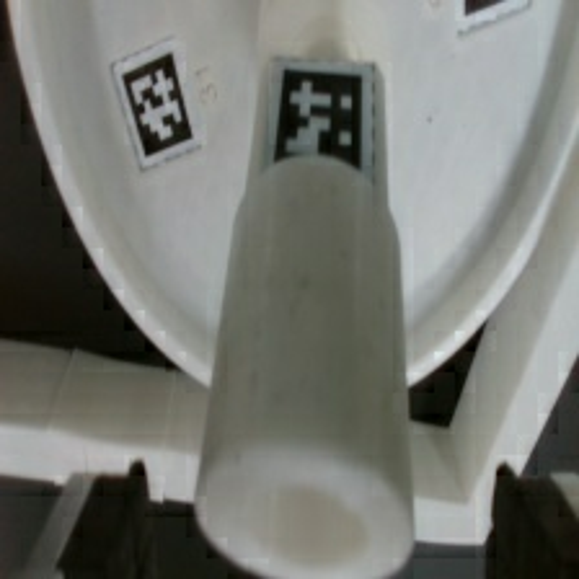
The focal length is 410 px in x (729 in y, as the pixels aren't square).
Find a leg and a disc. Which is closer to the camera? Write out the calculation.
Leg: at (311, 337), depth: about 7.0 cm
Disc: at (156, 182), depth: about 16.1 cm
Compare the depths: 7.0 < 16.1
Answer: leg
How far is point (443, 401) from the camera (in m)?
0.21
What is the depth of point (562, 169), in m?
0.15
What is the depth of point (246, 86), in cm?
14.9
